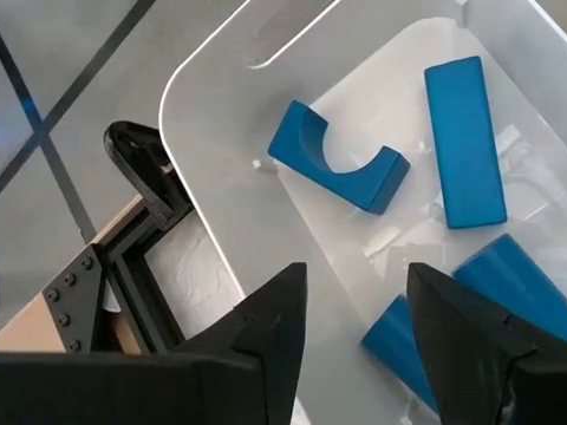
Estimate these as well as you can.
### What is the maximum extent of the blue block at (456, 90)?
Options: 0.076 meters | 0.137 meters
0.076 meters

### How much is the width of the blue block at (456, 90)? Measure in metres.
0.024 meters

### Report the depth value at the blue block at (456, 90).
Options: 0.289 meters | 0.174 meters
0.174 meters

